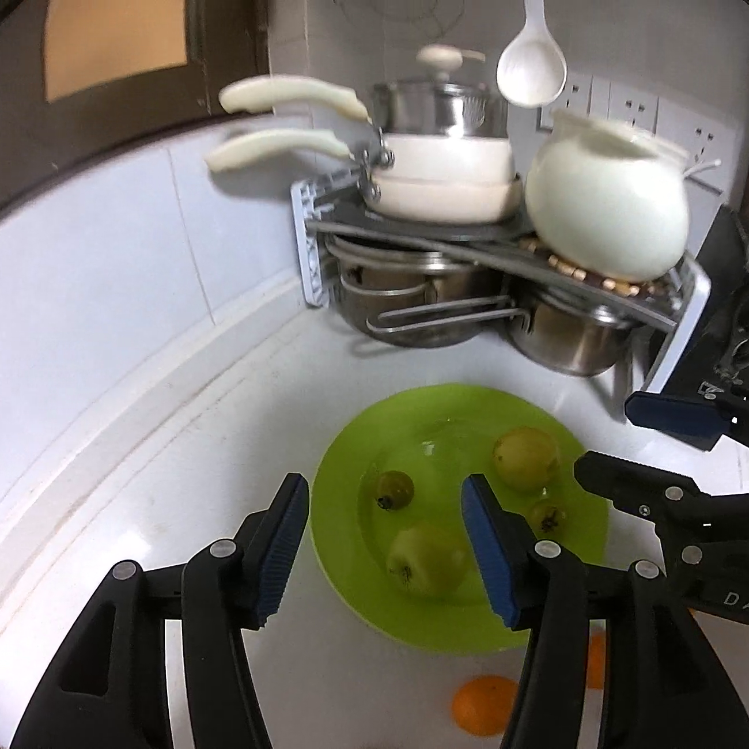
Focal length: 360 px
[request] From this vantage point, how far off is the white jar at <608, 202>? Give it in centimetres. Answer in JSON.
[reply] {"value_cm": 18.9}
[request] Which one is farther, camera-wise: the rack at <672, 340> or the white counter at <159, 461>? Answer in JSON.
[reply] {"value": "white counter"}
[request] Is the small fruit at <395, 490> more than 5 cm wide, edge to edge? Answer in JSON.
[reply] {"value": false}
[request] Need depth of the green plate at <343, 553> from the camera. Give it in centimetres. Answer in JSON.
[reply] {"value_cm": 21.0}
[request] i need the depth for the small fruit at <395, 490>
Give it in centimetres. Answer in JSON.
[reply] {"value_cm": 23.3}
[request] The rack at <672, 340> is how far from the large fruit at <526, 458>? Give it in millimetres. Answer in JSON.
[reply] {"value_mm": 159}
